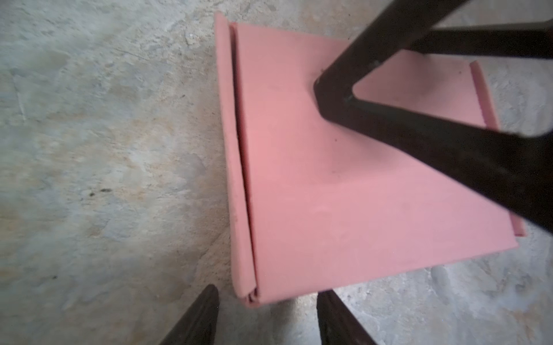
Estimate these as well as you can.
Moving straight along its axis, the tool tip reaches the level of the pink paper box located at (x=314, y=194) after 0.006 m.
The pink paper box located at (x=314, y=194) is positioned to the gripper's right.
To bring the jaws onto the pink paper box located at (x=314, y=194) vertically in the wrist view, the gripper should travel 0.049 m up.
